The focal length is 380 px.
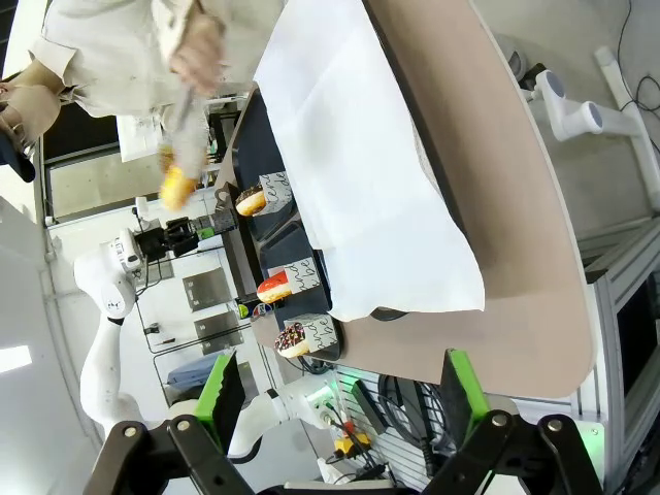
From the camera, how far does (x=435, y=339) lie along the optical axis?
430 mm

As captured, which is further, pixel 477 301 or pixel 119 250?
pixel 119 250

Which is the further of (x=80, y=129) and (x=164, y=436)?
(x=80, y=129)

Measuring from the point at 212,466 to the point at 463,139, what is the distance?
32.7 centimetres

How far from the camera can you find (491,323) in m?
0.344

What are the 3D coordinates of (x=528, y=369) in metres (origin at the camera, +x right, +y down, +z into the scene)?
(0.194, 0.105, 0.311)

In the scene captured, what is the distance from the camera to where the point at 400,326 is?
48.8cm

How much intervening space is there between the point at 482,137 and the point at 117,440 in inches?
12.99

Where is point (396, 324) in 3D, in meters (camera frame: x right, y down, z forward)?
(0.096, 0.087, 0.490)

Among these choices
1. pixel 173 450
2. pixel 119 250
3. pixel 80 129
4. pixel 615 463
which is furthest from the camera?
pixel 80 129

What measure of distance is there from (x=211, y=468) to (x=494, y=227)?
307 millimetres

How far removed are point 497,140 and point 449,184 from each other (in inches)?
2.92

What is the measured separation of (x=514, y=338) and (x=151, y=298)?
3.308 metres

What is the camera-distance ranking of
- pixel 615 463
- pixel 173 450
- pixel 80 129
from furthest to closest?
pixel 80 129 > pixel 615 463 > pixel 173 450

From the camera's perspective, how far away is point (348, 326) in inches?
25.26

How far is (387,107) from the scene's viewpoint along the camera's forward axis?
0.339 m

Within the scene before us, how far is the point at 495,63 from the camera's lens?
26.2cm

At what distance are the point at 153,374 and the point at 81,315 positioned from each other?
885 millimetres

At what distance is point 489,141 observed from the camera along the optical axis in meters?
0.294

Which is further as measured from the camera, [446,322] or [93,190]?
[93,190]

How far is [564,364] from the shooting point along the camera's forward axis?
10.62 inches

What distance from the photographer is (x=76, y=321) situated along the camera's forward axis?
9.650ft

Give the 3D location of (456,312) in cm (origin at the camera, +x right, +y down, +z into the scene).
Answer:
(14.2, 5.8, 38.5)
